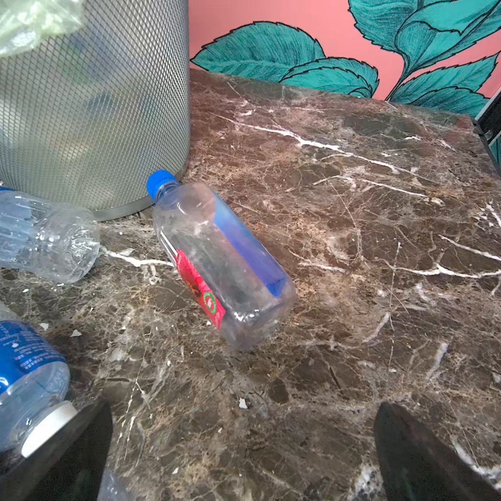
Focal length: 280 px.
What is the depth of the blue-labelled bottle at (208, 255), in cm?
22.1
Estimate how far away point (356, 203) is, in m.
0.345
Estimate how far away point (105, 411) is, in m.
0.093
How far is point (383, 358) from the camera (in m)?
0.247
